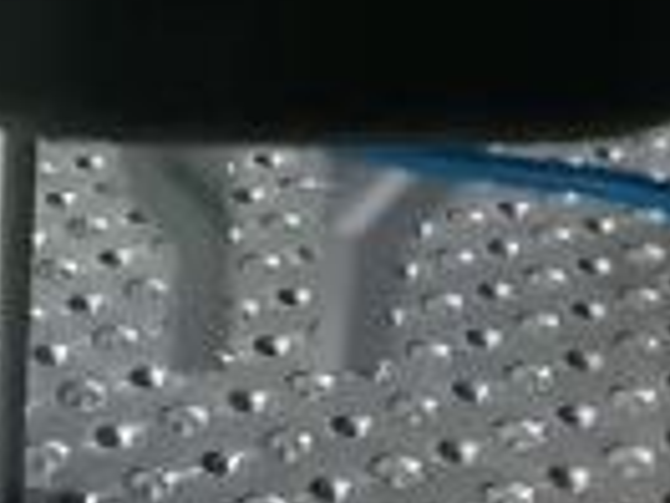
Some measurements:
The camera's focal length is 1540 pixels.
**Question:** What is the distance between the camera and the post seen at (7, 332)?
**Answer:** About 23 centimetres.

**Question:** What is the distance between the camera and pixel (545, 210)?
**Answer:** About 37 centimetres.

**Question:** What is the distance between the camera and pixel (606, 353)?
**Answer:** About 32 centimetres.

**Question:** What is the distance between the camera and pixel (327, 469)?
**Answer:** About 28 centimetres.

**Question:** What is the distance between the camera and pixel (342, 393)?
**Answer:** About 30 centimetres.

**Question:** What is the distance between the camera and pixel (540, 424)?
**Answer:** About 30 centimetres.

